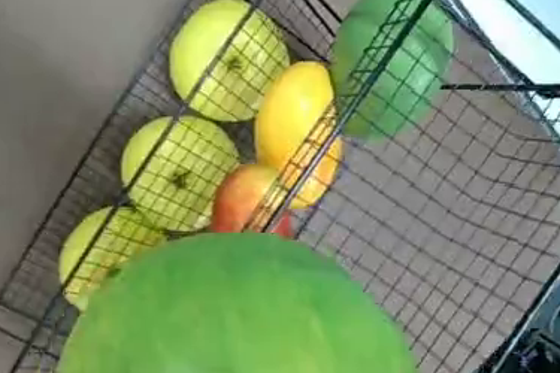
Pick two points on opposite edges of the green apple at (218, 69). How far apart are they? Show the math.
Actual size ≈ 10.4 cm
Edges: (192, 108), (259, 11)
Apparent size = √((259 − 192)² + (108 − 11)²) = 118 px
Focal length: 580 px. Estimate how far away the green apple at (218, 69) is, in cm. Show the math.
Depth = focal length × actual size / apparent size = 580 × 10.4 / 118 = 51.1 cm
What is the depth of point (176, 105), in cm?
60.1
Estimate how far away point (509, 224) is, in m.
0.714
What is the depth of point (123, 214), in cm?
54.3
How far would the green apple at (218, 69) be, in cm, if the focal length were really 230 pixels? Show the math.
Depth = focal length × actual size / apparent size = 230 × 10.4 / 118 = 20.3 cm
